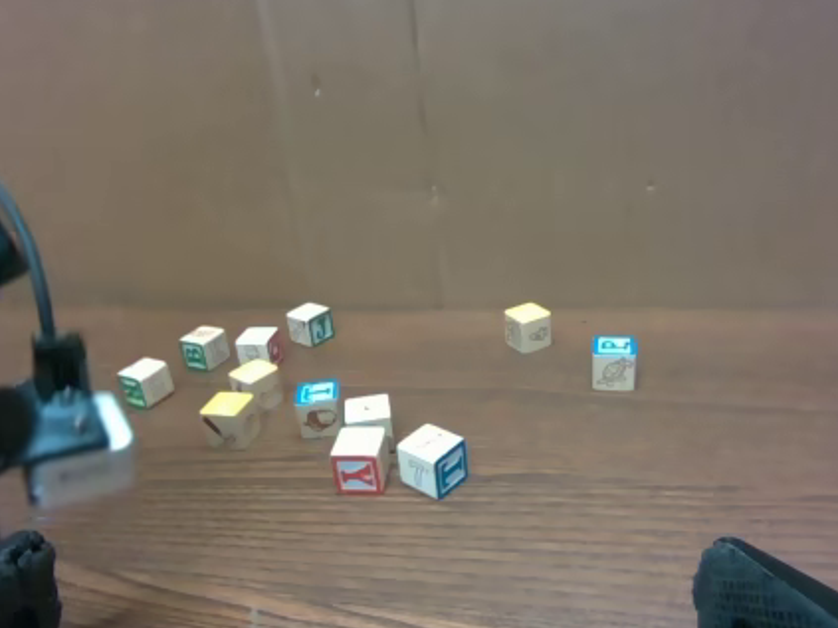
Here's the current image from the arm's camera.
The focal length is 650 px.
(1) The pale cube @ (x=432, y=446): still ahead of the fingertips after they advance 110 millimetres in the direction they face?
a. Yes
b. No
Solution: a
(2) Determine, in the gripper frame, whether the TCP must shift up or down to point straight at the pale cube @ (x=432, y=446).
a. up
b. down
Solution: b
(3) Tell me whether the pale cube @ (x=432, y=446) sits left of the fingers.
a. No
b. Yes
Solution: a
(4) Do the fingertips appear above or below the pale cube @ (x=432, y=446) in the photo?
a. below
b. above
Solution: a
